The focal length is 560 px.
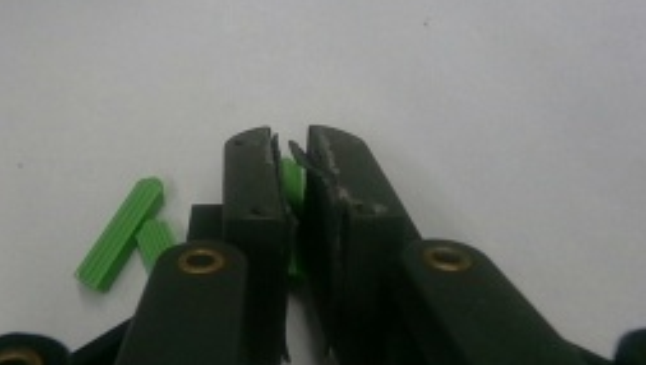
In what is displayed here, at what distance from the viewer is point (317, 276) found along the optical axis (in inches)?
3.39

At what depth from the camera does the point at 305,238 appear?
0.094m

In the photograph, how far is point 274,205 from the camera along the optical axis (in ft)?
0.263

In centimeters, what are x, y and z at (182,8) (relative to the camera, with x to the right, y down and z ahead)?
(-3.6, -4.5, 14.0)

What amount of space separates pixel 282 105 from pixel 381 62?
2.5 cm

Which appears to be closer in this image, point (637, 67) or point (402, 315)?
point (402, 315)

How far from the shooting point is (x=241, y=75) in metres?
0.129

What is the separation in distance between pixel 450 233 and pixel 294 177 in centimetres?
3.3

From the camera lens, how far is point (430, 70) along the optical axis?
0.416ft

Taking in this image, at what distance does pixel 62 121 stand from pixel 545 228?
0.348 feet

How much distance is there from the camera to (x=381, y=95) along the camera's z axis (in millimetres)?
124

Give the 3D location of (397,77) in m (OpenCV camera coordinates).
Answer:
(0.016, -0.023, 0.126)

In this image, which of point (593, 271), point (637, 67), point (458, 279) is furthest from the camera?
point (637, 67)

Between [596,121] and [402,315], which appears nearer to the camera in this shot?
[402,315]

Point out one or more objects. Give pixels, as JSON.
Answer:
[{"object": "green peg", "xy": [292, 187]}]

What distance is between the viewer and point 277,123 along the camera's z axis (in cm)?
12.2

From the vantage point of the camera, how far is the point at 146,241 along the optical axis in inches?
4.10

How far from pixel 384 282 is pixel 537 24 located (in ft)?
0.273
